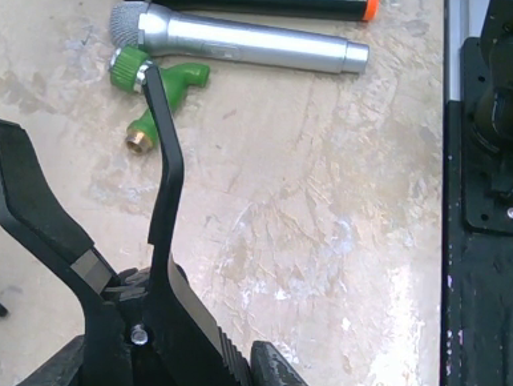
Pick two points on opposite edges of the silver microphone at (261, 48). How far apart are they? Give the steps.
True size ≈ 23.3 cm
Endpoints: (110, 20), (365, 68)
Apparent size = sqrt((365 - 110)^2 + (68 - 20)^2) = 259 px
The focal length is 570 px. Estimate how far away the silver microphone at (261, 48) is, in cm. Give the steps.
Depth = focal length * true size / apparent size = 570 * 23.3 / 259 = 51.3 cm
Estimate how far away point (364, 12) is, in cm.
53.7
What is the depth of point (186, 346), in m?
0.113
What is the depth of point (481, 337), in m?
0.426
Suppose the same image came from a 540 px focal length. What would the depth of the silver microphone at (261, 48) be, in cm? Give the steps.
Depth = focal length * true size / apparent size = 540 * 23.3 / 259 = 48.6 cm
